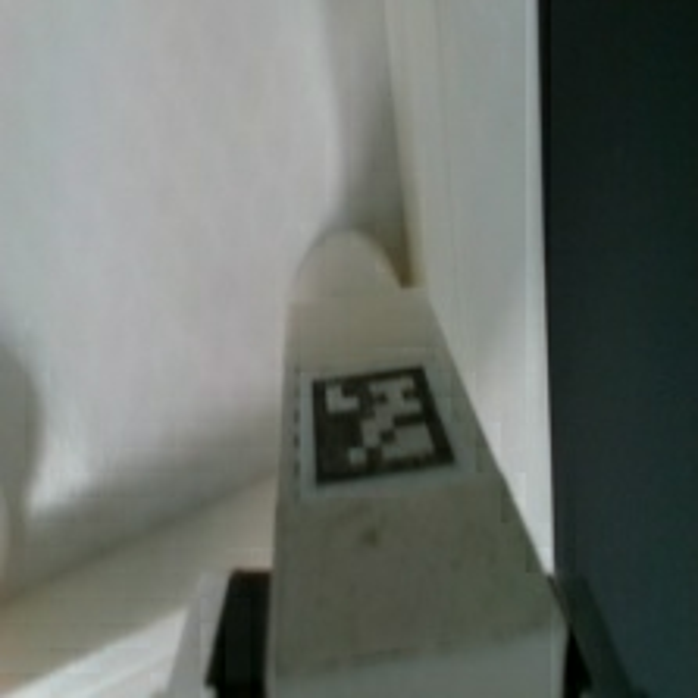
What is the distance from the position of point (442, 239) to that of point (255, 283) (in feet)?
0.17

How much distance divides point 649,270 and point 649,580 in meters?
0.07

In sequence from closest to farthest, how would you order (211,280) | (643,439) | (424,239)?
(424,239) < (211,280) < (643,439)

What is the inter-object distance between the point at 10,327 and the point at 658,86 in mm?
176

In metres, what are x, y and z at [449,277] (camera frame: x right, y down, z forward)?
(0.022, -0.009, 0.110)

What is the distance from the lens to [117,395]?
13.5 cm

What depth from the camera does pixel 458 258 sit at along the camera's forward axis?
10.9 centimetres

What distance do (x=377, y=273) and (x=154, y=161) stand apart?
0.187ft

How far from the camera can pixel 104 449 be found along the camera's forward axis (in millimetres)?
137

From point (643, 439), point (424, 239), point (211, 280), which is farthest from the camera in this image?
point (643, 439)

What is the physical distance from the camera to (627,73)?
134mm

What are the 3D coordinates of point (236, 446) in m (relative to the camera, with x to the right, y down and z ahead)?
(-0.032, 0.016, 0.142)

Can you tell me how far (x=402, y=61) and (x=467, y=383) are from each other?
0.04 metres

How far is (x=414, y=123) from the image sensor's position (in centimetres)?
10.1

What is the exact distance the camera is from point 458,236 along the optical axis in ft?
0.35

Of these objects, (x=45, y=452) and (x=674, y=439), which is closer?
(x=45, y=452)

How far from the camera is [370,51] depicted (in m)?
0.12

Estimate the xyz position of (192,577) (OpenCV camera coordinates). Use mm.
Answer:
(-40, 33, 128)

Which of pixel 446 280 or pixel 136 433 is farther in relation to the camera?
pixel 136 433

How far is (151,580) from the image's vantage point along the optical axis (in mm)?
132

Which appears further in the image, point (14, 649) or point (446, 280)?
point (14, 649)

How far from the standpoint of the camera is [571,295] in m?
0.15

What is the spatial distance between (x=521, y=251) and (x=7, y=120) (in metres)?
0.12
